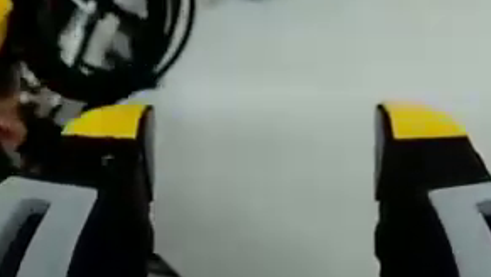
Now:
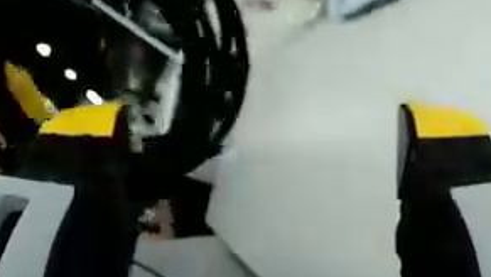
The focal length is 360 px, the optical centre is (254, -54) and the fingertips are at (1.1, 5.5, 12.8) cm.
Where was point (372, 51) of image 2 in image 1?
[271, 30]
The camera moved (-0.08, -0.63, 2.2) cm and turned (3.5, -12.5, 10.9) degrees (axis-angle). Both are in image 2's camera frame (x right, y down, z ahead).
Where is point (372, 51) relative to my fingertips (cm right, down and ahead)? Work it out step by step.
Same point in image 1: (271, 30)
Lens distortion: too large to triangulate
Estimated depth ≈ 34.0 cm
Right of the camera ≈ 11.9 cm
Down from the camera ≈ 10.7 cm
Offset = (right, down, depth) − fingertips = (11.9, 10.7, 34.0) − (1.1, 5.5, 12.8) = (10.8, 5.2, 21.2) cm
If I closed now, would that point be between the fingertips? no
